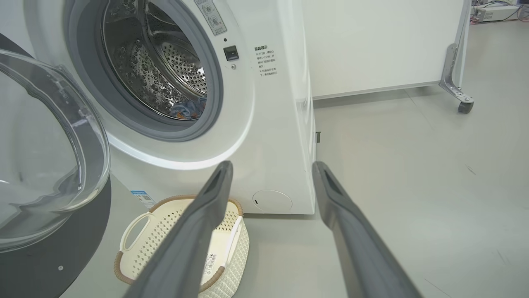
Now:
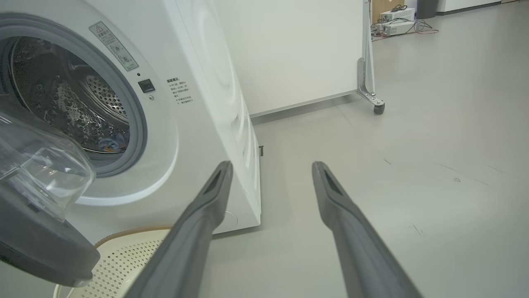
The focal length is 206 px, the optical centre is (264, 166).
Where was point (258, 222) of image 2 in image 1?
[312, 211]
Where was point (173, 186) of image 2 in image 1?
[237, 160]
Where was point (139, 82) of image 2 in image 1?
[225, 49]
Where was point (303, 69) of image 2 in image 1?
[379, 51]
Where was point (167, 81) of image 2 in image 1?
[254, 49]
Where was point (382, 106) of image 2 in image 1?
[471, 104]
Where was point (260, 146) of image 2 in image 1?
[317, 132]
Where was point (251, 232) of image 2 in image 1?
[304, 219]
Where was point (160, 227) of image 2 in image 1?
hidden
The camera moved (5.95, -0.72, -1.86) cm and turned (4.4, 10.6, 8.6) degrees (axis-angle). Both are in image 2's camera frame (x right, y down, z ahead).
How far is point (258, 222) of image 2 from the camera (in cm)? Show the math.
In image 1: (312, 211)
Lens distortion: small
Without the rotation = (312, 211) rotated by (-4.4, -10.6, -8.6) degrees = (281, 221)
Disparity in x = 281 - 258 = 23 px
Pixels from centre = 281 - 264 = 17 px
Depth = (focal length * move right - pixels from centre * move ahead) / disparity = (206 * 5.95 - 17 * (-1.86)) / 23 = (1225.7 - (-31.62)) / 23 = 1257.32 / 23 = 54.7 cm
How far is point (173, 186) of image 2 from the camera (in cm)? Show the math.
In image 1: (237, 160)
Lens distortion: small
Without the rotation = (237, 160) rotated by (-4.4, -10.6, -8.6) degrees = (197, 183)
Disparity in x = 197 - 173 = 24 px
Pixels from centre = 197 - 264 = -67 px
Depth = (focal length * move right - pixels from centre * move ahead) / disparity = (206 * 5.95 - (-67) * (-1.86)) / 24 = (1225.7 - 124.62) / 24 = 1101.08 / 24 = 45.9 cm
